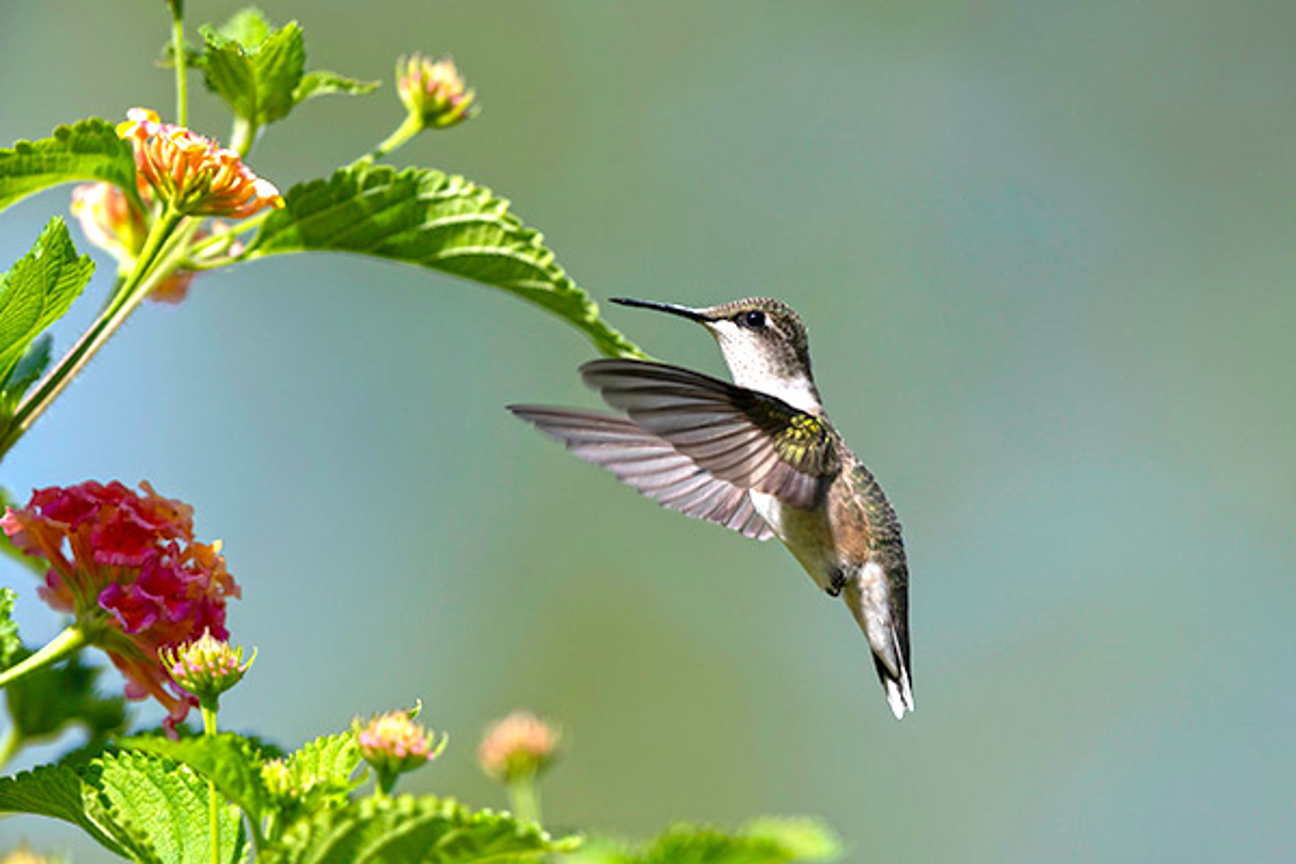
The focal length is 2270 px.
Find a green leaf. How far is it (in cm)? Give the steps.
Pixel: (433, 238)
Opposite edges: (290, 191), (640, 351)
Apparent size = √((640 − 290)² + (351 − 191)²) = 385 px
Real size ≈ 5.2 cm
Depth = focal length × real size / apparent size = 2270 × 5.2 / 385 = 30.7 cm
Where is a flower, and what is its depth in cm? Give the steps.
Pixel: (193, 169)
Opposite edges: (117, 128), (281, 206)
Apparent size = √((281 − 117)² + (206 − 128)²) = 182 px
Real size ≈ 2.3 cm
Depth = focal length × real size / apparent size = 2270 × 2.3 / 182 = 28.7 cm
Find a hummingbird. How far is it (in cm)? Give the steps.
Pixel: (754, 463)
Opposite edges: (616, 299), (906, 601)
Apparent size = √((906 − 616)² + (601 − 299)²) = 419 px
Real size ≈ 6.9 cm
Depth = focal length × real size / apparent size = 2270 × 6.9 / 419 = 37.4 cm
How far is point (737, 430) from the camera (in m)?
0.359
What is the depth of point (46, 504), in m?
0.288
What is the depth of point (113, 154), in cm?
29.3
